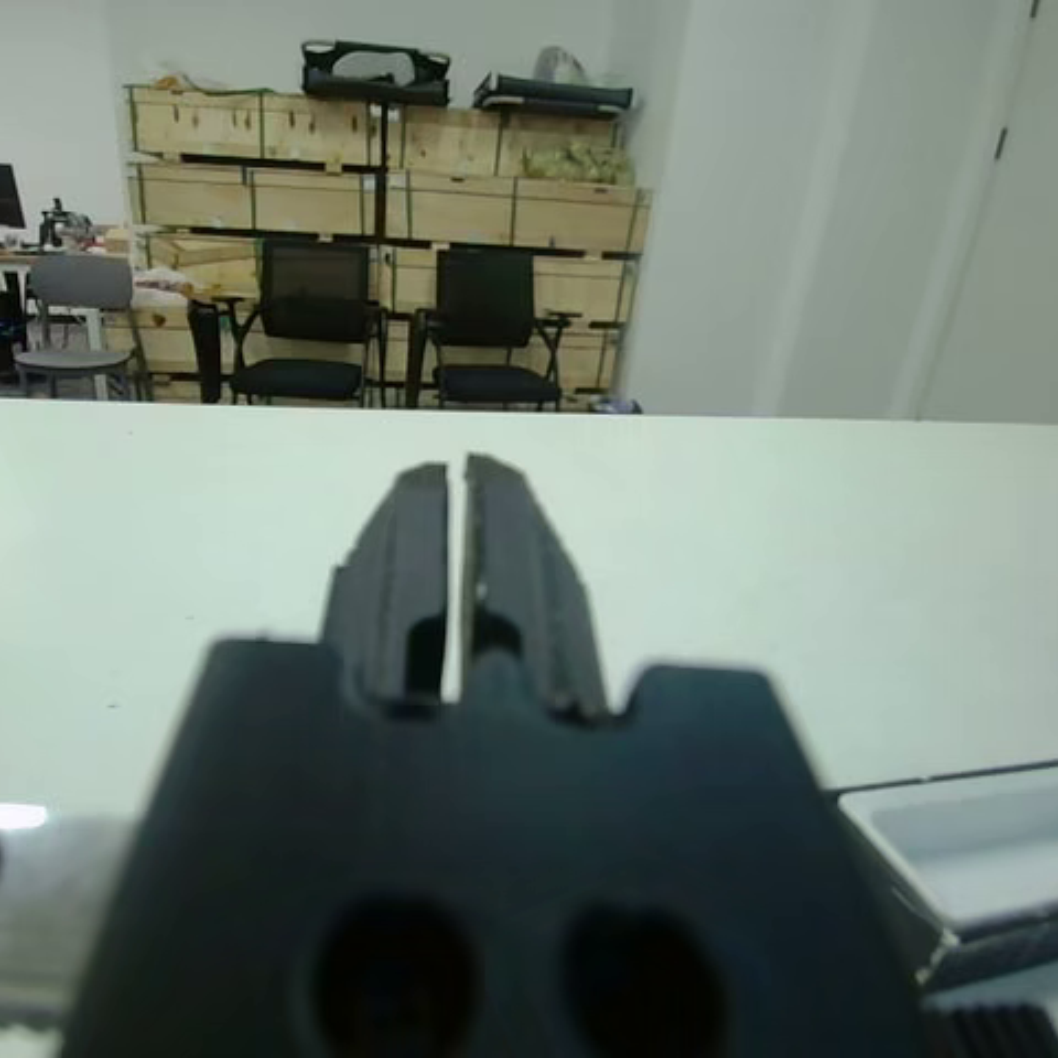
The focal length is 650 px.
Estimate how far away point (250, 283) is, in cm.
272.1
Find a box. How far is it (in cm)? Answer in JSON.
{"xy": [1010, 869], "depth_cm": 19.6}
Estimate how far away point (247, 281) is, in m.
2.718
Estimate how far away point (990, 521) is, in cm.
48.7
